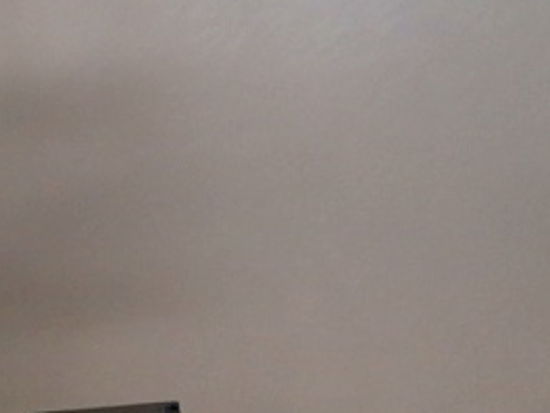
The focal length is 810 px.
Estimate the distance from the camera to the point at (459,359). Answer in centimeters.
45.1 centimeters
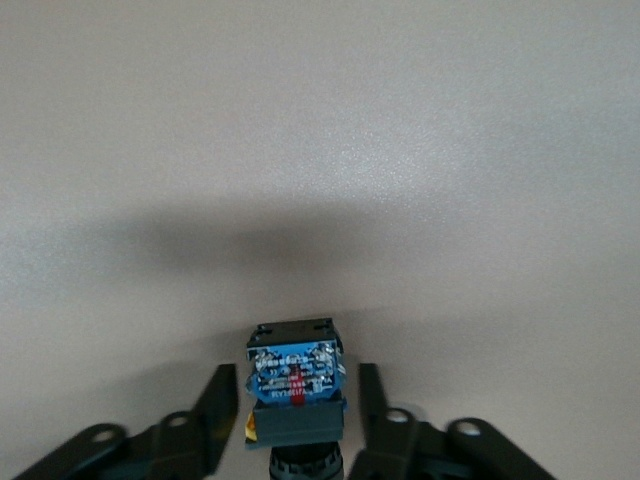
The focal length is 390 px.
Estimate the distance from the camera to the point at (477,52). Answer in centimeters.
15.0 centimeters
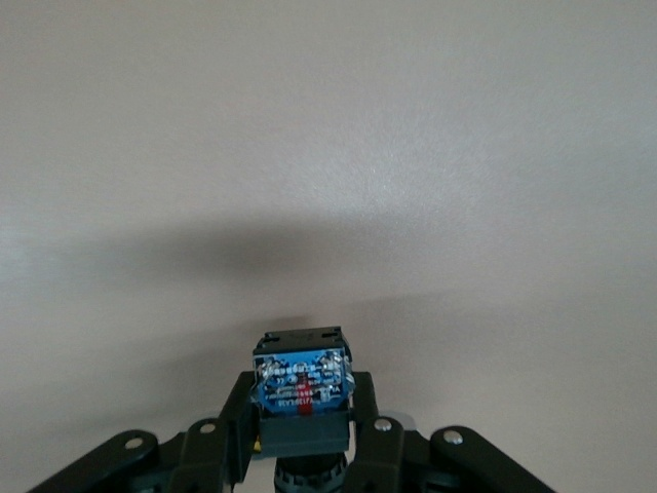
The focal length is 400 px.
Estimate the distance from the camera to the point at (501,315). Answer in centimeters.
19.9 centimeters
